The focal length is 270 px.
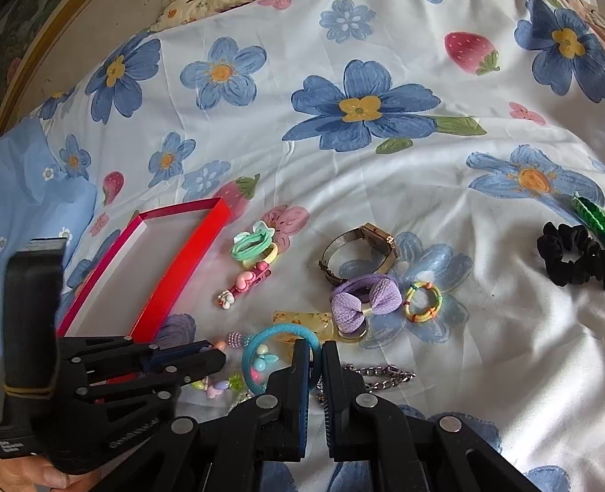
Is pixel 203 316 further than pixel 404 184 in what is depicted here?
No

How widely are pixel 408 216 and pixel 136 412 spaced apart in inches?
9.81

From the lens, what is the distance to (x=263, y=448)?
0.191ft

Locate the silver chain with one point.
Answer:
(377,376)

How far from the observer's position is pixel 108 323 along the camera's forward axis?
27.5cm

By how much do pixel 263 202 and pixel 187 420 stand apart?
12.23 inches

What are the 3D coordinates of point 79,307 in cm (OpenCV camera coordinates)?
(-33.9, 8.0, 30.4)

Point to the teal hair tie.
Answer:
[279, 329]

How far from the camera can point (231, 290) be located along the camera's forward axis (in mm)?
247

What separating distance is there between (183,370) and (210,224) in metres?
0.189

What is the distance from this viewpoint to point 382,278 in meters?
0.180

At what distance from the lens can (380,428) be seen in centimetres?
5.8

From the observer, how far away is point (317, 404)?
14.4 centimetres

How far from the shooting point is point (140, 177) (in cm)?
58.8

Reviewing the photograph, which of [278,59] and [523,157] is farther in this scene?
[278,59]

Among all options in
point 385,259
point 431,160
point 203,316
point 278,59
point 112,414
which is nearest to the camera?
point 112,414

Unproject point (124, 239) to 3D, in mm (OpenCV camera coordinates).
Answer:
(-297, -18, 388)

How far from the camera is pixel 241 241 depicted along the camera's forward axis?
0.288 m

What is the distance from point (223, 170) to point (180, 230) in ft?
0.553
